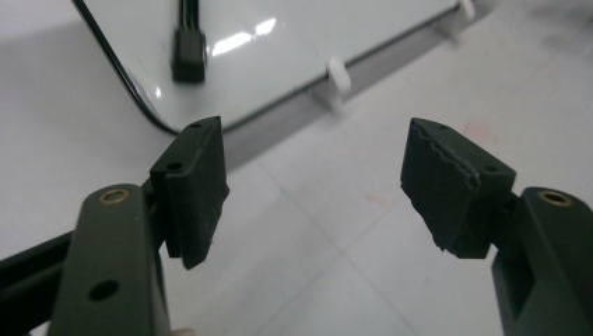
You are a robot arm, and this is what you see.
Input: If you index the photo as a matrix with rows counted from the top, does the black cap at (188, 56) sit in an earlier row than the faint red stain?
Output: Yes
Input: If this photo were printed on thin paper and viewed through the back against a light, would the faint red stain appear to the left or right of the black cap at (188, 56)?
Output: Left
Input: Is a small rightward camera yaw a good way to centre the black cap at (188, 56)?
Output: No
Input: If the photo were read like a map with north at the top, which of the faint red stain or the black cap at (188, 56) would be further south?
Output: The faint red stain
